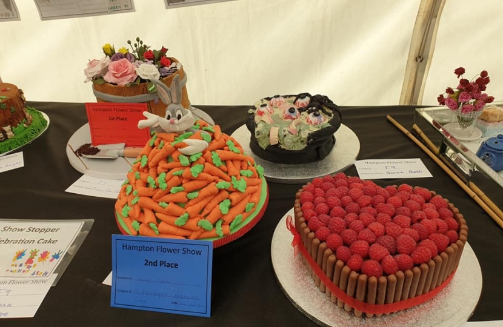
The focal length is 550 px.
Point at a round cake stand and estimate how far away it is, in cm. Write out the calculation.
Pixel: (311, 169)
Edge pixels: (244, 152), (357, 155)
Apparent size = √((357 − 244)² + (155 − 152)²) = 113 px
Physical size ≈ 24.2 cm
Distance from the camera = focal length × physical size ÷ apparent size = 550 × 24.2 ÷ 113 = 117.8 cm
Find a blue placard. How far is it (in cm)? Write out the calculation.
Pixel: (162, 275)
Edge pixels: (113, 266), (211, 283)
Apparent size = √((211 − 113)² + (283 − 266)²) = 99 px
Physical size ≈ 15.3 cm
Distance from the camera = focal length × physical size ÷ apparent size = 550 × 15.3 ÷ 99 = 85.0 cm
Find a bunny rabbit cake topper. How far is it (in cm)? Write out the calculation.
Pixel: (176, 117)
Edge pixels: (151, 80), (201, 151)
Apparent size = √((201 − 151)² + (151 − 80)²) = 87 px
Physical size ≈ 14.4 cm
Distance from the camera = focal length × physical size ÷ apparent size = 550 × 14.4 ÷ 87 = 91.0 cm
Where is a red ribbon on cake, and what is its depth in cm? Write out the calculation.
Pixel: (353, 300)
Edge pixels: (294, 253), (422, 303)
Apparent size = √((422 − 294)² + (303 − 253)²) = 137 px
Physical size ≈ 20.3 cm
Distance from the camera = focal length × physical size ÷ apparent size = 550 × 20.3 ÷ 137 = 81.5 cm
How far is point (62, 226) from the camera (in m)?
1.060
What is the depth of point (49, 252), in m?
0.993
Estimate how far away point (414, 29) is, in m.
1.572
